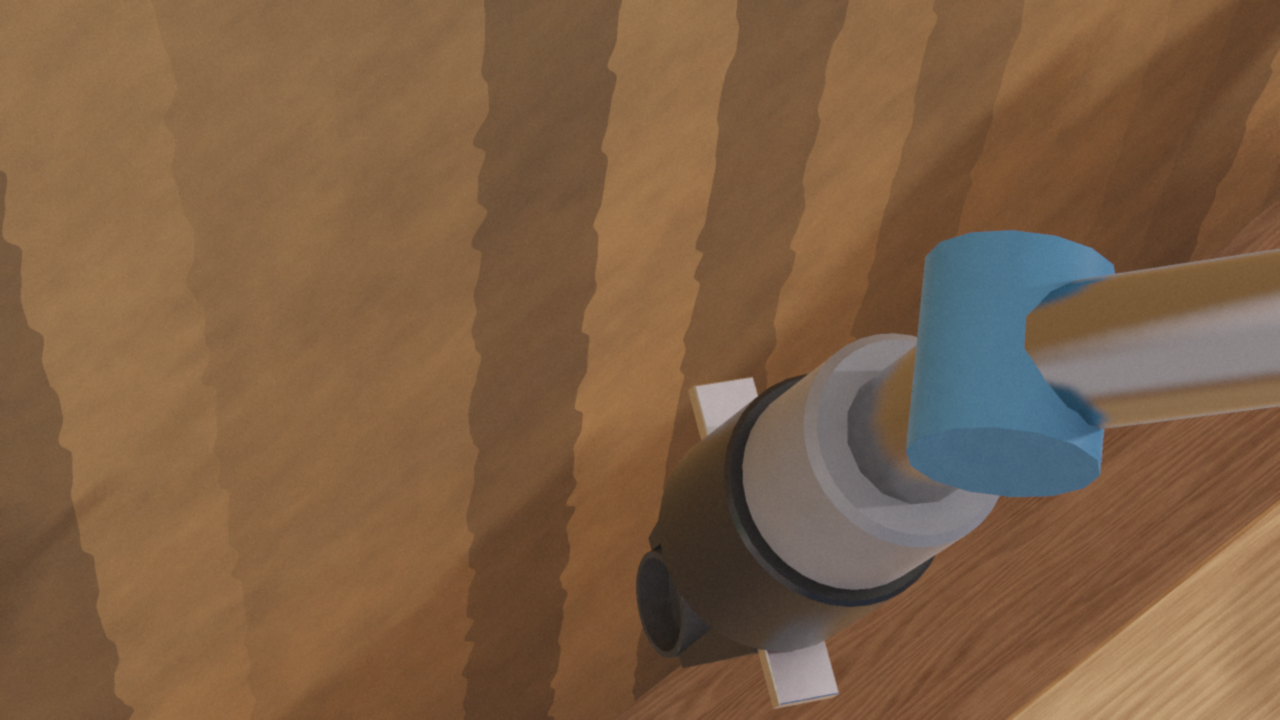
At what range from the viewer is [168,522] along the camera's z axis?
1.505 m

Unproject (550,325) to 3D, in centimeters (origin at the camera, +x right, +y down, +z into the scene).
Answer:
(-3.5, -1.3, 163.5)

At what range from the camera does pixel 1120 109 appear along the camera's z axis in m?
1.992

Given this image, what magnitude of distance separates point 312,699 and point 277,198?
1.789 ft

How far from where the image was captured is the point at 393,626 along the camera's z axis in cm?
182.8

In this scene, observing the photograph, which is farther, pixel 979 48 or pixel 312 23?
pixel 979 48

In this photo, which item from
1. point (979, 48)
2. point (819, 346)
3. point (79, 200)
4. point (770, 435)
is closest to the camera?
point (79, 200)

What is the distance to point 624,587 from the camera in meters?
2.069

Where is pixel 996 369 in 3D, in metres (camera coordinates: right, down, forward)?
(0.101, 0.003, 1.187)

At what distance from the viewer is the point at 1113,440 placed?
2.366 metres

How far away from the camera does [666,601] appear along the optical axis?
1.463m

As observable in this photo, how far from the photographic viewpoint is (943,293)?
3.963 feet

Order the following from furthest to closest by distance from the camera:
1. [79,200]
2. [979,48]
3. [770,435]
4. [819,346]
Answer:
[819,346] → [979,48] → [770,435] → [79,200]

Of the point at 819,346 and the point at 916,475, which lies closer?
the point at 916,475

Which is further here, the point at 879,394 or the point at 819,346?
the point at 819,346

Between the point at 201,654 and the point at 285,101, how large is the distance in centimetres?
44.7

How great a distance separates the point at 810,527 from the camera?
4.209 feet

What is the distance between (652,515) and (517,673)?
123 millimetres

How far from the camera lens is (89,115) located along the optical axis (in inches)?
46.24

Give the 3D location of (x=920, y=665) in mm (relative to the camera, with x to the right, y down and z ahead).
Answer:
(155, 169, 2313)

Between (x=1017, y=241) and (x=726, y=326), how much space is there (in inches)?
24.30

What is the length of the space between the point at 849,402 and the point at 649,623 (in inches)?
8.22

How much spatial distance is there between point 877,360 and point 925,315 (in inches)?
2.74
